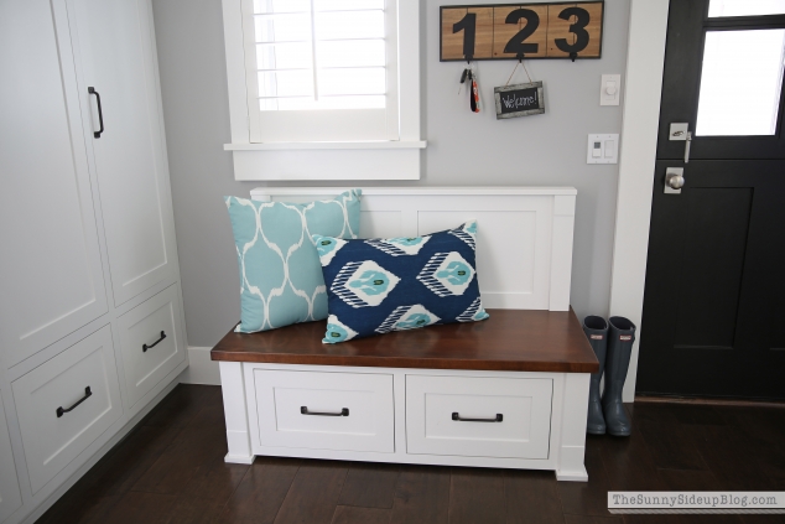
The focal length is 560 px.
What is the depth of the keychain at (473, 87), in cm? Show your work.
Edge pixels: (463, 69), (479, 111)
Physical size ≈ 16.6 cm
Apparent size = sqrt((479 - 463)^2 + (111 - 69)^2) = 45 px
Depth = focal length * physical size / apparent size = 560 * 16.6 / 45 = 206.6 cm
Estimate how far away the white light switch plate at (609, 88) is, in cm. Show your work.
Edge pixels: (610, 74), (609, 106)
Physical size ≈ 11.8 cm
Apparent size = sqrt((610 - 609)^2 + (106 - 74)^2) = 32 px
Depth = focal length * physical size / apparent size = 560 * 11.8 / 32 = 206.5 cm
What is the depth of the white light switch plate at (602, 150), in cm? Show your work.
Edge pixels: (587, 148), (618, 148)
Physical size ≈ 11.7 cm
Apparent size = 618 - 587 = 31 px
Depth = focal length * physical size / apparent size = 560 * 11.7 / 31 = 211.4 cm
